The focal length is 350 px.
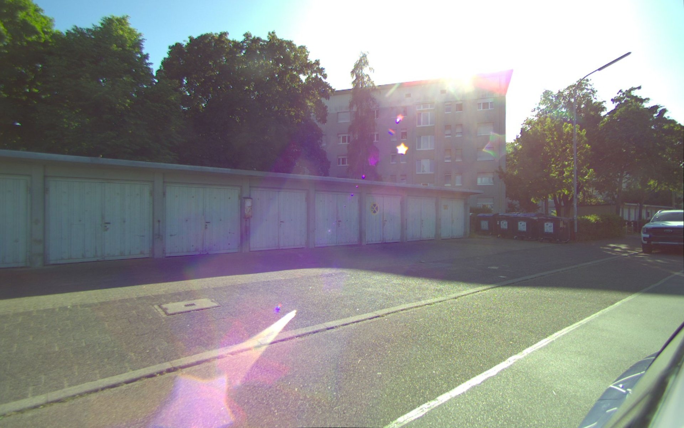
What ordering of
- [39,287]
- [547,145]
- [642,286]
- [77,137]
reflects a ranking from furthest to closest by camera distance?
1. [547,145]
2. [77,137]
3. [642,286]
4. [39,287]

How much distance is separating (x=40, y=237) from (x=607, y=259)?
17333 mm

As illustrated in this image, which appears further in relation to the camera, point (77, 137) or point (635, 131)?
point (635, 131)

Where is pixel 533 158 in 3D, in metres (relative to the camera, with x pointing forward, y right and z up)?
(24.38, 13.54, 3.39)

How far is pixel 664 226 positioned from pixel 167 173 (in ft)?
62.8

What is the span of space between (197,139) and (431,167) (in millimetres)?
26700

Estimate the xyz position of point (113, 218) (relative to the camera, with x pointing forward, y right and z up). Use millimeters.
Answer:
(10281, -6513, -242)

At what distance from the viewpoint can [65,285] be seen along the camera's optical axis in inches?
279

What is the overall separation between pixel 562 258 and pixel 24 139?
2466 centimetres

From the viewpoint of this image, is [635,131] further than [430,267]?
Yes

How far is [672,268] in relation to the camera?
990cm

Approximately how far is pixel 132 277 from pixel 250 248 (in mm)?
5072

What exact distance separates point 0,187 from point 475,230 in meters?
21.0

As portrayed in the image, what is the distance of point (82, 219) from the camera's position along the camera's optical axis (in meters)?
9.82

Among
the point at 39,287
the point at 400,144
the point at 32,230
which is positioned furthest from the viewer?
the point at 400,144

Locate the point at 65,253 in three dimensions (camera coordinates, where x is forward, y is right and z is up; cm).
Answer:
(958, -739, -113)

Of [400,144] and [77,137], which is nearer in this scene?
[77,137]

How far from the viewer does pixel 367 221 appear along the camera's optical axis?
53.6 ft

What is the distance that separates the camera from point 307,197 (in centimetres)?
1436

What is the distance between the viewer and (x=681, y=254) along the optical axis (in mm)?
13279

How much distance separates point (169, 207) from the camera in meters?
11.2

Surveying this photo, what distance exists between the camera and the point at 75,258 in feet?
31.8

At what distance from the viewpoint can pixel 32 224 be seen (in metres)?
9.13
